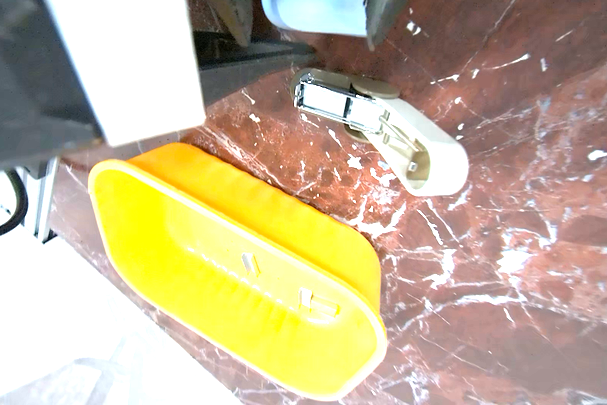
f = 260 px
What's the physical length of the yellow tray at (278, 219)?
23.4 cm
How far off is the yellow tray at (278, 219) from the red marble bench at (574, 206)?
17.8 cm
